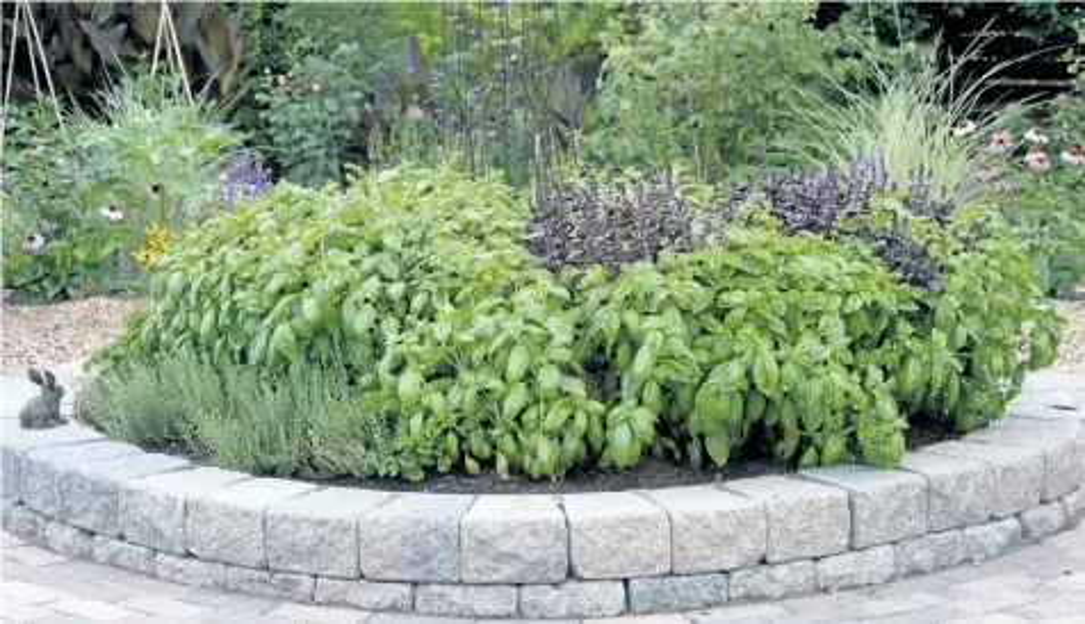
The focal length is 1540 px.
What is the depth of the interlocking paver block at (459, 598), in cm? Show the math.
Opposite edges: (414, 600), (518, 601)
True span ≈ 23.5 cm
Span in the image = √((518 - 414)² + (601 - 600)²) = 104 px
Depth = focal length × true span / span in the image = 1540 × 23.5 / 104 = 348.0 cm
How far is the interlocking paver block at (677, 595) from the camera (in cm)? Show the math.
Opposite edges: (627, 596), (728, 588)
True span ≈ 22.9 cm
Span in the image = √((728 - 627)² + (596 - 588)²) = 101 px
Depth = focal length × true span / span in the image = 1540 × 22.9 / 101 = 349.2 cm
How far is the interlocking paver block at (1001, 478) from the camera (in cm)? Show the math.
Opposite edges: (921, 450), (1043, 466)
True span ≈ 31.2 cm
Span in the image = √((1043 - 921)² + (466 - 450)²) = 123 px
Depth = focal length × true span / span in the image = 1540 × 31.2 / 123 = 390.6 cm
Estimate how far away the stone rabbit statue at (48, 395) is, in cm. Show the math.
Opposite edges: (42, 370), (42, 428)
True span ≈ 16.5 cm
Span in the image = 428 - 370 = 58 px
Depth = focal length × true span / span in the image = 1540 × 16.5 / 58 = 438.1 cm
